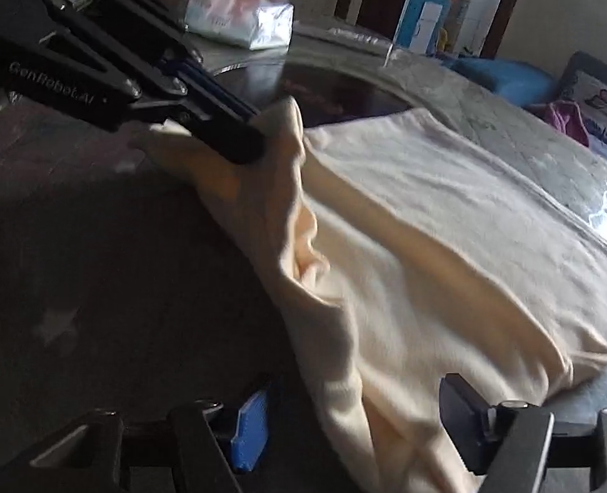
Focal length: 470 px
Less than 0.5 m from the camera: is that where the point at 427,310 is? Yes.
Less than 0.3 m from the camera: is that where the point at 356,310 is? Yes.
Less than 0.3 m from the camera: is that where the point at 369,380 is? Yes.
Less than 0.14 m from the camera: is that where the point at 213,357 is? No.
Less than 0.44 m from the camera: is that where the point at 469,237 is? Yes.
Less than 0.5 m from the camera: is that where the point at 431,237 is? Yes.
